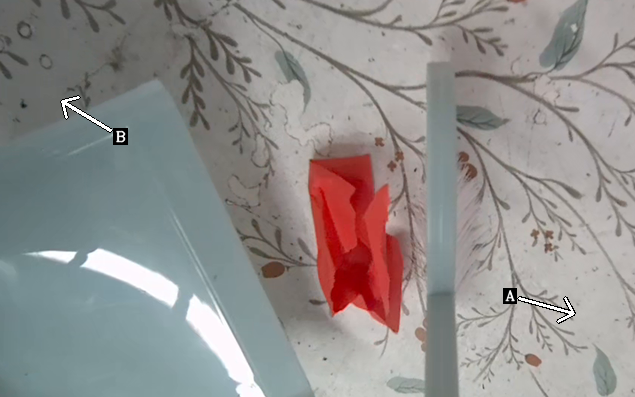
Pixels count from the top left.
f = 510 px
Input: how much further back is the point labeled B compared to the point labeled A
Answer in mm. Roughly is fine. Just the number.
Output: 33
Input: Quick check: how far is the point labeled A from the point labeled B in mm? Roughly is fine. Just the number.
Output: 229
